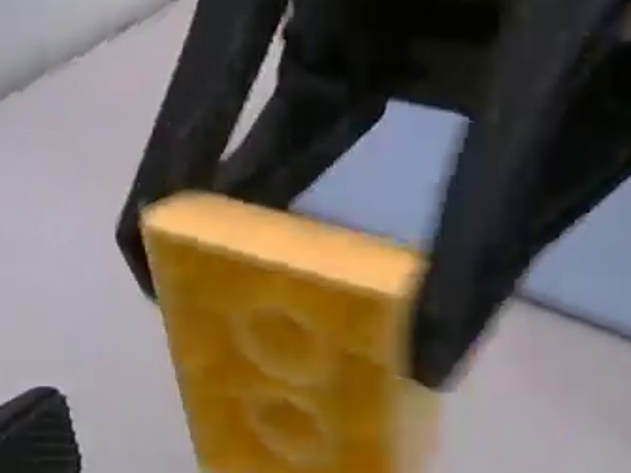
| point-to-point distance the point at [364, 247]–the point at [298, 63] (cm) | 7 |
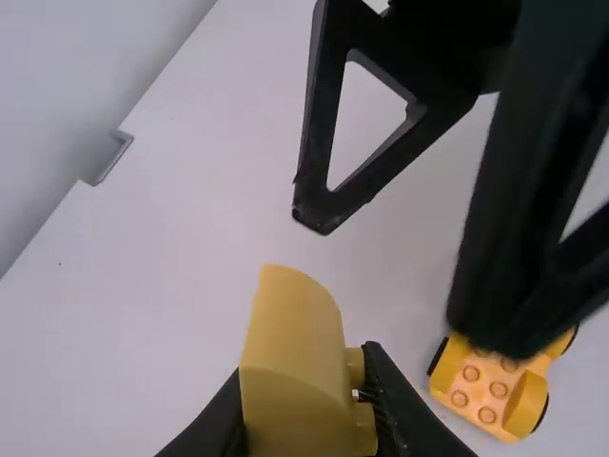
| point-to-point distance the point at [400, 336]–the point at [501, 66] (cm) | 18 |
